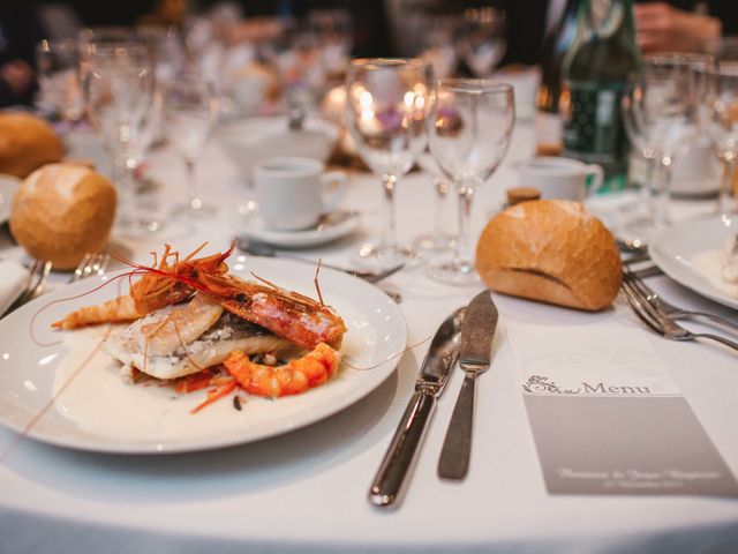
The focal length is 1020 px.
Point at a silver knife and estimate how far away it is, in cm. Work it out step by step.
Position in the image: (418, 412)
Edges: (378, 504), (461, 308)
Span in the image = √((461 − 378)² + (504 − 308)²) = 213 px
Real span ≈ 13.4 cm
Depth = focal length × real span ÷ span in the image = 1020 × 13.4 ÷ 213 = 64.2 cm
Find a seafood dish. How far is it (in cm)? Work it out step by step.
Position in the image: (216, 330)
Edges: (57, 321), (338, 349)
Span in the image = √((338 − 57)² + (349 − 321)²) = 282 px
Real span ≈ 18.9 cm
Depth = focal length × real span ÷ span in the image = 1020 × 18.9 ÷ 282 = 68.4 cm
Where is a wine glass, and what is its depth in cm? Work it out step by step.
Position in the image: (388, 133)
Edges: (385, 267), (390, 59)
Span in the image = √((390 − 385)² + (267 − 59)²) = 208 px
Real span ≈ 18.3 cm
Depth = focal length × real span ÷ span in the image = 1020 × 18.3 ÷ 208 = 89.7 cm
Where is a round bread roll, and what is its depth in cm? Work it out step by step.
Position in the image: (550, 255)
Edges: (480, 238), (622, 272)
Span in the image = √((622 − 480)² + (272 − 238)²) = 146 px
Real span ≈ 11.3 cm
Depth = focal length × real span ÷ span in the image = 1020 × 11.3 ÷ 146 = 78.9 cm
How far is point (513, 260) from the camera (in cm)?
79.4
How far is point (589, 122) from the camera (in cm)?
110.9
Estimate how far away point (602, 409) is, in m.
0.659
